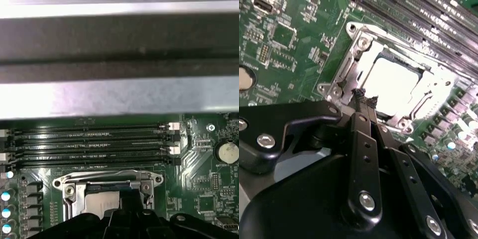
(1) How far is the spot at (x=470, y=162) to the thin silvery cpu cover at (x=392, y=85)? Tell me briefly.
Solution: About 0.136 meters, straight-line.
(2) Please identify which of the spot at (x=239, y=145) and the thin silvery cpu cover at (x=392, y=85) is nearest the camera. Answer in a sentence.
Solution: It's the spot at (x=239, y=145).
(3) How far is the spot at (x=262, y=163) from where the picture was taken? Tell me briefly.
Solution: Roughly 0.066 meters.
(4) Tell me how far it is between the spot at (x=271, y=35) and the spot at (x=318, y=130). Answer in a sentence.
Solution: That's roughly 0.097 meters.
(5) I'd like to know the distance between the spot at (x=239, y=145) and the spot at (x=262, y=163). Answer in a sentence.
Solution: That's roughly 0.010 meters.
